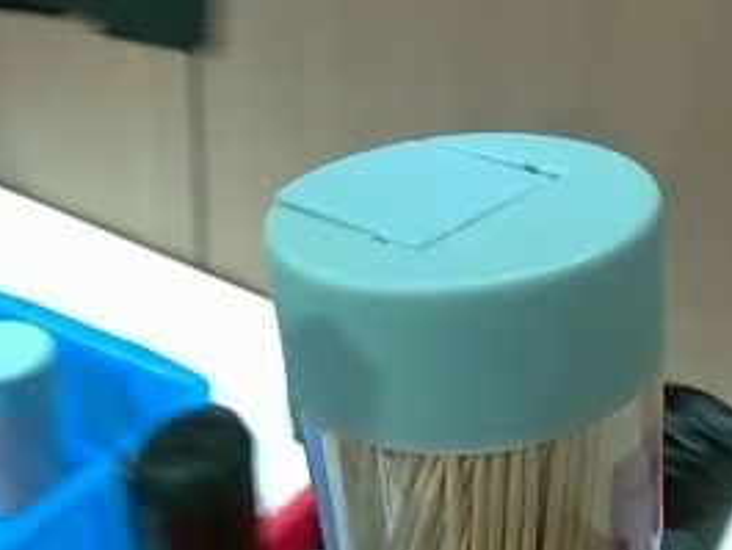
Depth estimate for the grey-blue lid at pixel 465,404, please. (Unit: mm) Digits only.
108

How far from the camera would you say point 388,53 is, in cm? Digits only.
59.5

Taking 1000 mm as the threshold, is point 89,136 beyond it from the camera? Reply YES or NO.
NO

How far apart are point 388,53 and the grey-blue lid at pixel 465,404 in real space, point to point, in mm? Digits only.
505

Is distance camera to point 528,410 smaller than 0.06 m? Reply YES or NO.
NO

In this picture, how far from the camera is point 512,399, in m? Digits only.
0.108

